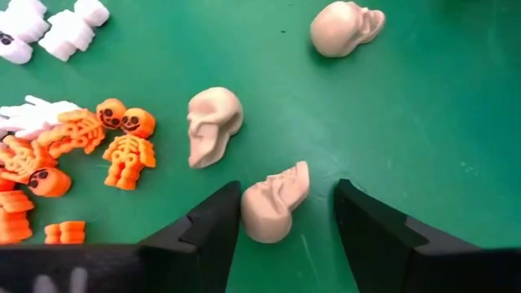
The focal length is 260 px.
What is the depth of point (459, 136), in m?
0.110
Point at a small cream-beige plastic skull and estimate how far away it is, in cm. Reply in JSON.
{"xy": [216, 116], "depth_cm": 10.2}
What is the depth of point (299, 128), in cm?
11.6
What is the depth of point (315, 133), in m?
0.115
